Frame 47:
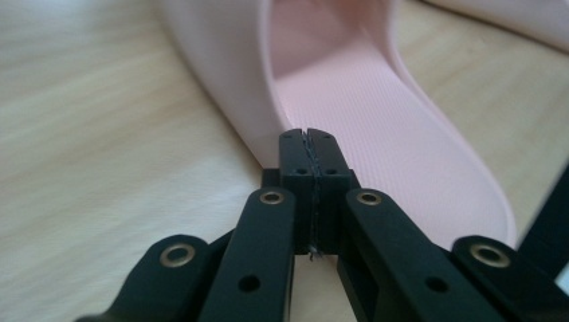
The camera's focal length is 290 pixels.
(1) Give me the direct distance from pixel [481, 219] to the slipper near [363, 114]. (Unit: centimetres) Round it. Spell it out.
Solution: Nine centimetres.
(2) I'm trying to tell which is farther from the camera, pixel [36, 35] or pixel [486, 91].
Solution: Pixel [486, 91].
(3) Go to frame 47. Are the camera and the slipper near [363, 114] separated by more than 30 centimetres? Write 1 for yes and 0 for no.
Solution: 0
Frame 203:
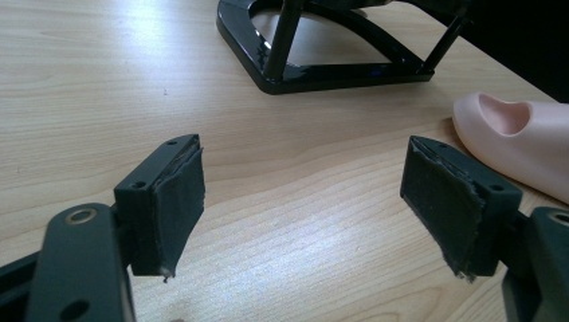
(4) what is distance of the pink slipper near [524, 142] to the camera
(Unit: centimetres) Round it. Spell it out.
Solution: Twenty-eight centimetres.
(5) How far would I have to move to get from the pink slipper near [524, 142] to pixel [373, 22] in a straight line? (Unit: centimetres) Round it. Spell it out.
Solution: Thirty-three centimetres.
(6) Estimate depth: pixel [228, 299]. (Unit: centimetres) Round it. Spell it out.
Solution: Fourteen centimetres.
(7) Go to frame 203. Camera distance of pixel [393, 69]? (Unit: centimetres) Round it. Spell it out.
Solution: Thirty-six centimetres.
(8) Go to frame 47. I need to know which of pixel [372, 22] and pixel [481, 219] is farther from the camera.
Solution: Pixel [372, 22].
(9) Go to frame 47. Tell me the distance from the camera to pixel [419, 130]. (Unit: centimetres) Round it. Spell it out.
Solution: Eighteen centimetres.
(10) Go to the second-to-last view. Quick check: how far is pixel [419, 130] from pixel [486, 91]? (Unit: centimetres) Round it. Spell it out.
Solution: Nine centimetres.
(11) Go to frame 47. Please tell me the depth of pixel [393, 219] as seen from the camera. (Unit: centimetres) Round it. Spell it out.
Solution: Seven centimetres.
